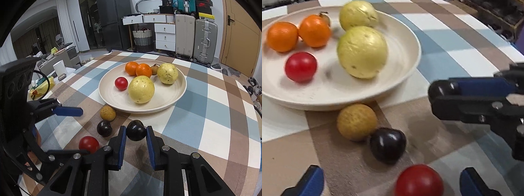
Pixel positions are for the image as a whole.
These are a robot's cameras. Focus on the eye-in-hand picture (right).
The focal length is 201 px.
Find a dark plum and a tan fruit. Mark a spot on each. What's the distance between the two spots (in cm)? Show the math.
Dark plum: at (388, 145), depth ≈ 15.9 cm
Tan fruit: at (356, 121), depth ≈ 16.3 cm
Offset in the image plane ≈ 3.2 cm
Depth offset = 16.3 - 15.9 = 0.4 cm
Distance = √(offset in the image plane² + depth offset²) = √(3.2² + 0.4²) = 3.2 cm
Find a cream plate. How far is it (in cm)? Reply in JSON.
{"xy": [273, 86], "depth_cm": 20.6}
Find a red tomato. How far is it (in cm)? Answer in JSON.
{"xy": [418, 188], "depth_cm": 13.2}
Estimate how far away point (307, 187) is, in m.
0.09
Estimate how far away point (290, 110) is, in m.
0.19
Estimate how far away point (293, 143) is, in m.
0.17
